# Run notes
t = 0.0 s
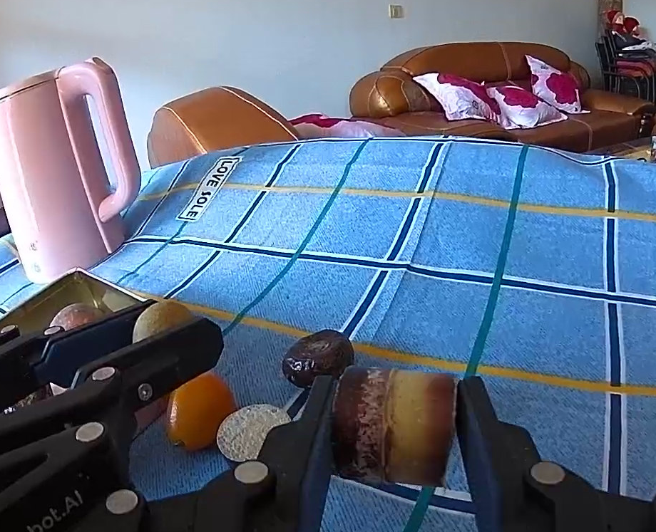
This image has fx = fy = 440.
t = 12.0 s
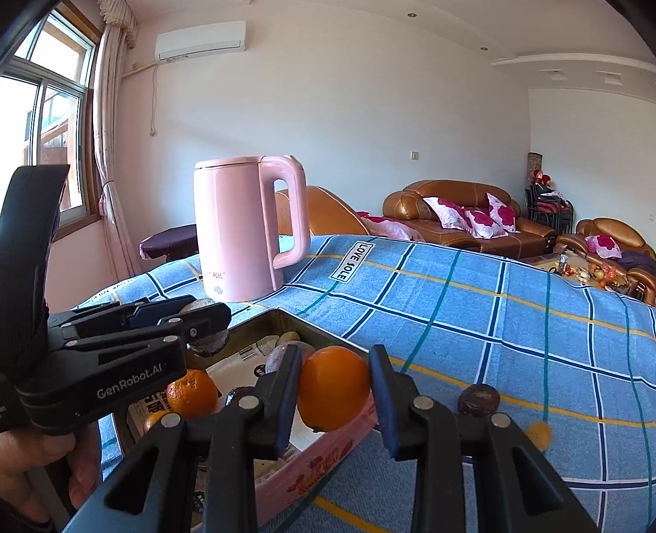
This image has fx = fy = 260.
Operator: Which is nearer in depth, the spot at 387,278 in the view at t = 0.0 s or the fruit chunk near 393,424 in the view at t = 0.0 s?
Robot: Of the spot at 387,278 in the view at t = 0.0 s and the fruit chunk near 393,424 in the view at t = 0.0 s, nearest the camera position is the fruit chunk near 393,424 in the view at t = 0.0 s.
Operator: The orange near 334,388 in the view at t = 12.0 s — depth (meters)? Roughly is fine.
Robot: In camera coordinates, the orange near 334,388 in the view at t = 12.0 s has a depth of 0.10 m.
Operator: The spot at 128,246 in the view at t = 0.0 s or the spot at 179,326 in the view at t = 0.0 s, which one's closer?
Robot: Measured from the camera, the closer of the spot at 179,326 in the view at t = 0.0 s and the spot at 128,246 in the view at t = 0.0 s is the spot at 179,326 in the view at t = 0.0 s.
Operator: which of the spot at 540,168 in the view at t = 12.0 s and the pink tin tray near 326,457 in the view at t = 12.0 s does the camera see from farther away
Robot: Depth comparison of the spot at 540,168 in the view at t = 12.0 s and the pink tin tray near 326,457 in the view at t = 12.0 s: the farther is the spot at 540,168 in the view at t = 12.0 s.
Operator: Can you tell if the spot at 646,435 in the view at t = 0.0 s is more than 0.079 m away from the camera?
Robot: Yep
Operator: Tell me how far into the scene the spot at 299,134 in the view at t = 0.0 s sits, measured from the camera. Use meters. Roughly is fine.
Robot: The distance between the lens and the spot at 299,134 in the view at t = 0.0 s is 1.25 m.
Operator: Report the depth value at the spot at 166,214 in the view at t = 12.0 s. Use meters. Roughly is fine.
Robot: The distance from the camera to the spot at 166,214 in the view at t = 12.0 s is 1.95 m.
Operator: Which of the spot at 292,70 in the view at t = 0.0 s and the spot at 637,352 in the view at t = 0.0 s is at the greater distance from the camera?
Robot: In terms of distance to the camera, between the spot at 292,70 in the view at t = 0.0 s and the spot at 637,352 in the view at t = 0.0 s the larger belongs to the spot at 292,70 in the view at t = 0.0 s.
